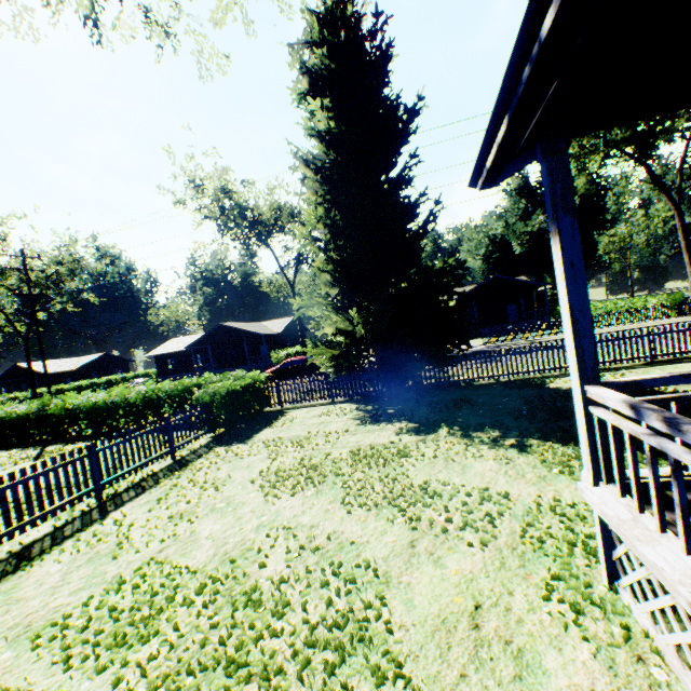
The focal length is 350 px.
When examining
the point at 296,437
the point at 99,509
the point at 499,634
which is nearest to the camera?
the point at 499,634

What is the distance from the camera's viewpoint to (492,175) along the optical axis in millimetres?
3674

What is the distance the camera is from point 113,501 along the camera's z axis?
7879 millimetres

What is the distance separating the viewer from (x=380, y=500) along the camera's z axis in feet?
19.7

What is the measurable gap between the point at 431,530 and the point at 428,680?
6.91ft

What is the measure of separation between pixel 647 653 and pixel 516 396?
9158mm

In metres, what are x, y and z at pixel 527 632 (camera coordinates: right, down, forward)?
(1.66, 2.61, 3.15)

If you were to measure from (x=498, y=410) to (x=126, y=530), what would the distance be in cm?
942

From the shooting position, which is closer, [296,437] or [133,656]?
[133,656]

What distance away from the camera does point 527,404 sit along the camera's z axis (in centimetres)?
1016

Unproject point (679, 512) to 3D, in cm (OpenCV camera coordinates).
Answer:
(222, 111, 229)

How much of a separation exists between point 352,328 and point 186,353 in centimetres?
4477

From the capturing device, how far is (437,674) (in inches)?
114

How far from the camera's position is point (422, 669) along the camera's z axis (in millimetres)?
2963

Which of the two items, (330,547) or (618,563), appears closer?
(618,563)

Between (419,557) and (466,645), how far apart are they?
1.27 metres

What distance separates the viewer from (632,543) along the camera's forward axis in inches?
102

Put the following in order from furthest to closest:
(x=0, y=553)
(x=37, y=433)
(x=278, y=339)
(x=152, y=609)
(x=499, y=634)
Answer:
1. (x=278, y=339)
2. (x=37, y=433)
3. (x=0, y=553)
4. (x=152, y=609)
5. (x=499, y=634)

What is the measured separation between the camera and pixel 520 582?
3723 millimetres

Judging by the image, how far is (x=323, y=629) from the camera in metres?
3.47

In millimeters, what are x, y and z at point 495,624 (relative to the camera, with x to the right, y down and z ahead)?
(1418, 2647, 3277)

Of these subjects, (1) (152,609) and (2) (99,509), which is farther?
(2) (99,509)

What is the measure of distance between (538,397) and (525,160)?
8.77 meters
